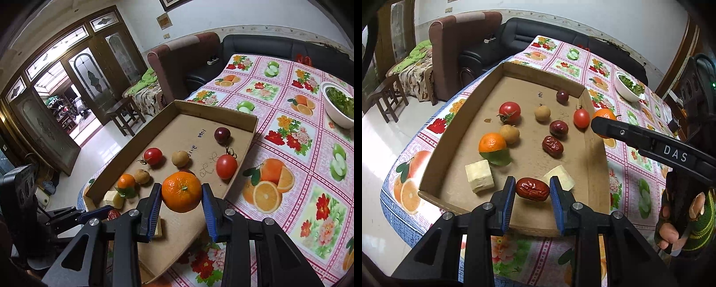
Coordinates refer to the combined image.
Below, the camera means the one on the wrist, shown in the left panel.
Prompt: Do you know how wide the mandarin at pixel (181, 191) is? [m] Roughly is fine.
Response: About 0.03 meters across.

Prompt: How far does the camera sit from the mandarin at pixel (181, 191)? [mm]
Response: About 104 millimeters from the camera.

